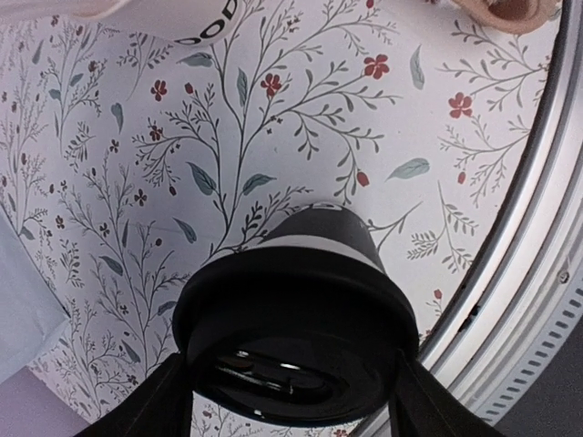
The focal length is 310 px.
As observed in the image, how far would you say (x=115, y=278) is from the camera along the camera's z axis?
0.279 meters

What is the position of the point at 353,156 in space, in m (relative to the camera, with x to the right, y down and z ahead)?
(0.044, -0.039, 0.204)

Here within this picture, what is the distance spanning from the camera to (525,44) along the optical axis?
0.510 ft

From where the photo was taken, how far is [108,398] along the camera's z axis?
1.129 ft

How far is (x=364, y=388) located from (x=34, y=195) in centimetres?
40.1

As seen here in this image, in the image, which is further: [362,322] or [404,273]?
[404,273]

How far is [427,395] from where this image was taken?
60 mm

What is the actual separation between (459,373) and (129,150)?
0.348 metres

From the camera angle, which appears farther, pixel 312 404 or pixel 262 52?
pixel 262 52

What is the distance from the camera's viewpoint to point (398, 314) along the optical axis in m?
0.080

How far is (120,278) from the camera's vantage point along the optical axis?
27.7cm

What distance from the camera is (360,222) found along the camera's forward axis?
199mm

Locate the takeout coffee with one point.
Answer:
(323, 230)

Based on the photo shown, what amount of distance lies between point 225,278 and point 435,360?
0.224 meters

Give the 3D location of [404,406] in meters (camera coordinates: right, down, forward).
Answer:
(0.028, 0.046, 0.061)

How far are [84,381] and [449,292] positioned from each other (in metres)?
0.495

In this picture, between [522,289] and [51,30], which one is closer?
[522,289]

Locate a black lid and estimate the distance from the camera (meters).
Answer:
[291,310], 0.074 meters

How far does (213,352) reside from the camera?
0.255ft
